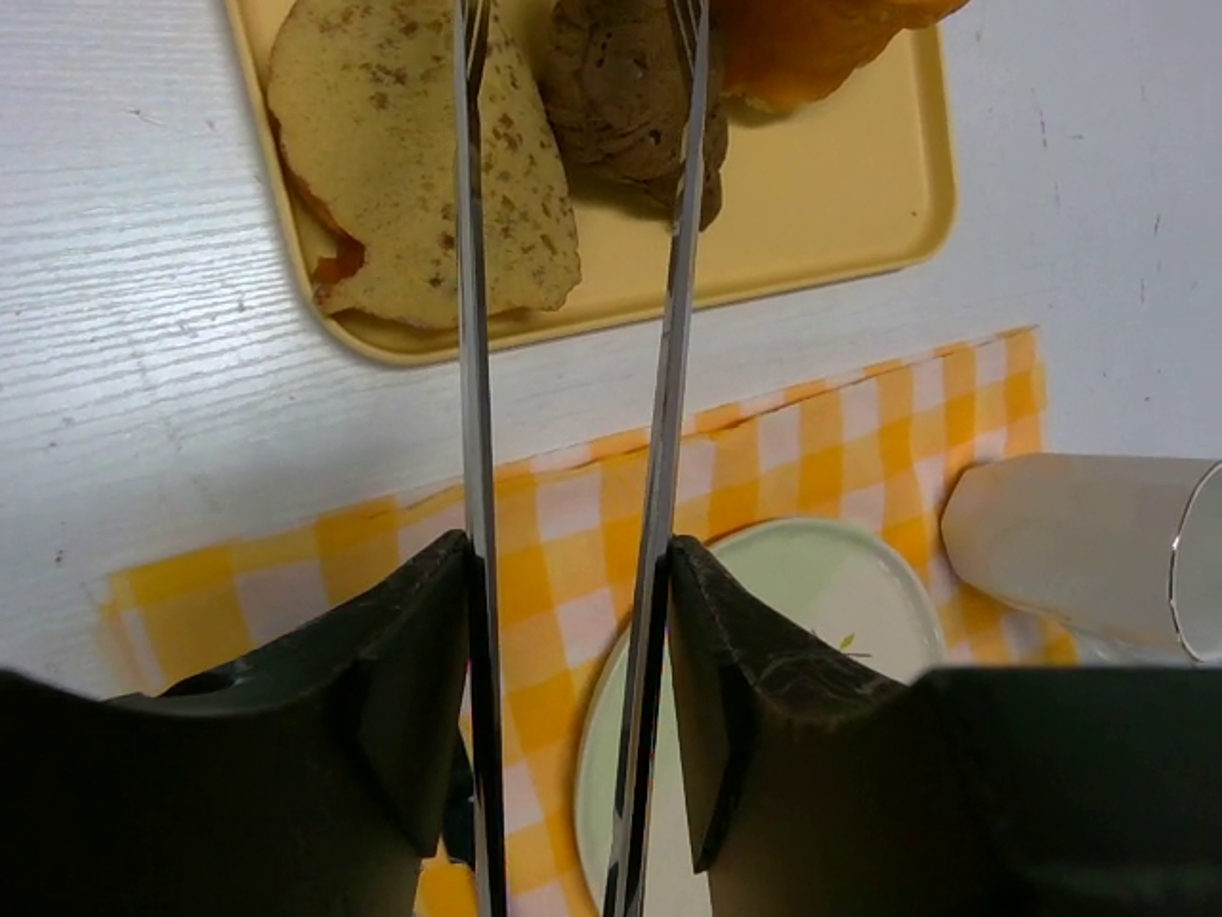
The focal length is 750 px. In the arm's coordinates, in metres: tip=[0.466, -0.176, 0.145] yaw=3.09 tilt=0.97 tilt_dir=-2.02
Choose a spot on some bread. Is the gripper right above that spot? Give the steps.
Bread: pixel (358, 85)
Spot straight below the gripper: (413, 511)
Error right in the picture: about -0.023 m
Error up in the picture: about 0.127 m
Picture right, in the arm's axes = (cos(yaw), sin(yaw)) = (cos(3.09), sin(3.09)) = (-0.999, 0.052)
Picture up, in the arm's axes = (-sin(yaw), cos(yaw)) = (-0.052, -0.999)
Move = error right * picture right + error up * picture up = -0.023 * (-0.999, 0.052) + 0.127 * (-0.052, -0.999) = (0.016, -0.128) m
Goal = tip + move = (0.466, -0.176) + (0.016, -0.128) = (0.482, -0.304) m
Distance to move = sqrt(0.016^2 + (-0.128)^2) = 0.129 m
Lined up (within 0.02 m)? 0.129 >= 0.02, so no
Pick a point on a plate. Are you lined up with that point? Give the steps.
Plate: pixel (821, 572)
Spot straight below the gripper: (413, 511)
Error right in the picture: about 0.187 m
Error up in the picture: about -0.034 m
Picture right, in the arm's axes = (cos(yaw), sin(yaw)) = (cos(3.09), sin(3.09)) = (-0.999, 0.052)
Picture up, in the arm's axes = (-sin(yaw), cos(yaw)) = (-0.052, -0.999)
Move = error right * picture right + error up * picture up = 0.187 * (-0.999, 0.052) + (-0.034) * (-0.052, -0.999) = (-0.185, 0.044) m
Goal = tip + move = (0.466, -0.176) + (-0.185, 0.044) = (0.281, -0.132) m
Distance to move = sqrt((-0.185)^2 + 0.044^2) = 0.190 m
Lined up (within 0.02 m)? 0.190 >= 0.02, so no
